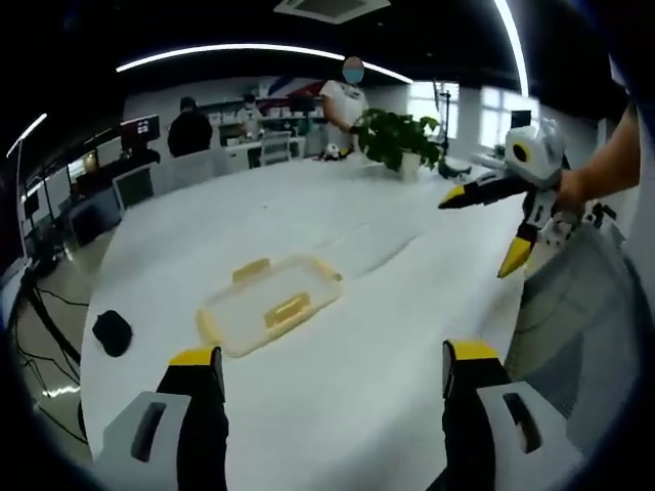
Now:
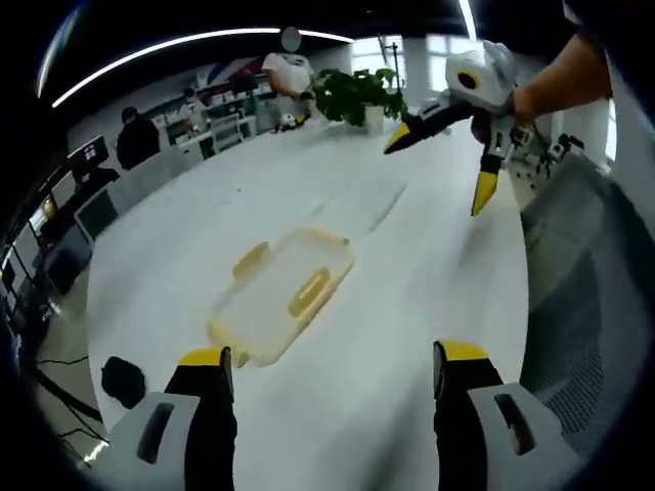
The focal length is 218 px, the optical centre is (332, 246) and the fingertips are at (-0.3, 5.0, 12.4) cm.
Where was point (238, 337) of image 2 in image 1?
[220, 331]
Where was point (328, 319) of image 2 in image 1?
[296, 337]
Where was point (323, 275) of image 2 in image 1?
[303, 299]
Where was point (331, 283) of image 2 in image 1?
[309, 309]
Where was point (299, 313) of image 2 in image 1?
[272, 325]
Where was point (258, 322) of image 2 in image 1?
[239, 323]
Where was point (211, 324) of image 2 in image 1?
[201, 314]
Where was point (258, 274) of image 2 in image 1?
[254, 284]
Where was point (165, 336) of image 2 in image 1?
[161, 310]
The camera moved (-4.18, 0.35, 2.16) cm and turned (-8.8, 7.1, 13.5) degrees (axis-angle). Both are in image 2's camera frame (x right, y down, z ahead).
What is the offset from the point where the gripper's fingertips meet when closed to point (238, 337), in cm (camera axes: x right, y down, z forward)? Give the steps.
Match in image 1: (220, 331)
Lens distortion: too large to triangulate
Depth by eye ≈ 19.9 cm
Right of the camera ≈ -9.9 cm
Down from the camera ≈ 9.6 cm
From the fingertips = (right, down, depth) - fingertips = (-9.9, 9.6, 19.9) - (-0.3, 5.0, 12.4) = (-9.6, 4.6, 7.5) cm
If I closed now, would that point be between the fingertips? no
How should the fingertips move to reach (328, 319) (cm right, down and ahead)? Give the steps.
Match in image 1: (296, 337)
Lens distortion: small
Without the rotation = (296, 337) rotated by (8.8, -7.1, -13.5) degrees = (288, 310)
Disparity in x = 288 - 328 = -40 px
Pixels from centre = 288 - 332 = -44 px
Depth = (focal length × move right - pixels from centre × move ahead) / disparity = (218 × (-4.18) - (-44) × 2.16) / (-40) = (-911.24 - (-95.04)) / (-40) = -816.2 / (-40) = 20.4 cm
Right of the camera ≈ -0.4 cm
Down from the camera ≈ 7.1 cm
From the fingertips = (right, down, depth) - fingertips = (-0.4, 7.1, 20.4) - (-0.3, 5.0, 12.4) = (-0.1, 2.1, 8.0) cm
If I closed now, would that point be between the fingertips? no
